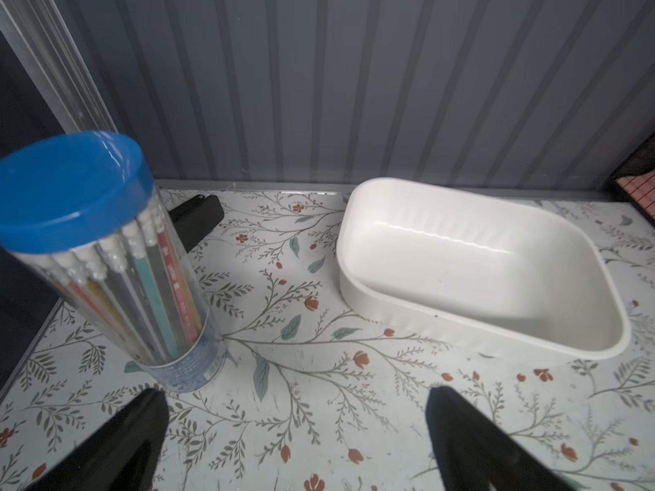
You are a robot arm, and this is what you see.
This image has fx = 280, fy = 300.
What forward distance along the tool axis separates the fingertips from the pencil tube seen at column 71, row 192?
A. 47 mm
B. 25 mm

A

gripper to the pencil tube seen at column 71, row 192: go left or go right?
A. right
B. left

B

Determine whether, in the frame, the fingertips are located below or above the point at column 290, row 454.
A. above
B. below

A

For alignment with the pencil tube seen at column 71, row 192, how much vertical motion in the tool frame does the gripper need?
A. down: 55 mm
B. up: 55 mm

B

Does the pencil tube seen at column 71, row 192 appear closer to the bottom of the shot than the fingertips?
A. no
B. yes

A

